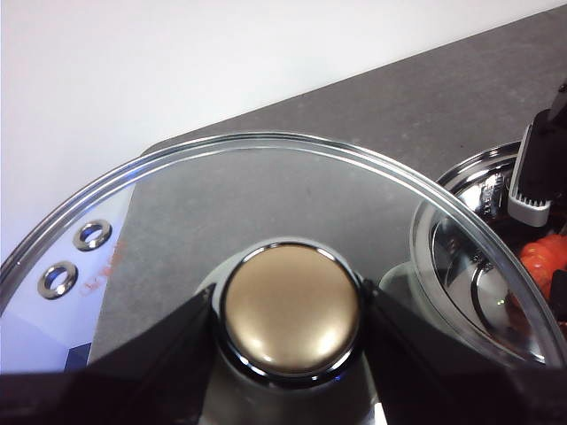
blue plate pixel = No blue plate in this image.
the lid at <267, 195> range from camera (inches) = 23.3
